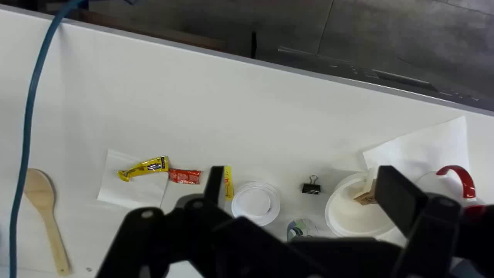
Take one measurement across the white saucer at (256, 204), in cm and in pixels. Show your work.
True size ≈ 9.4 cm
Edge pixels: (235, 194), (279, 210)
Size in the image = √((279 - 235)² + (210 - 194)²) = 47 px
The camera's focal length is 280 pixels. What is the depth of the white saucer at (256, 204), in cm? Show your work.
Depth = focal length · true size / size in the image = 280 · 9.4 / 47 = 56.0 cm
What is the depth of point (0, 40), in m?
0.439
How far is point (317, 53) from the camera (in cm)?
118.7
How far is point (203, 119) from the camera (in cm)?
49.5
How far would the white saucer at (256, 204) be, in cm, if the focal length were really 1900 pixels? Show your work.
Depth = focal length · true size / size in the image = 1900 · 9.4 / 47 = 380.0 cm
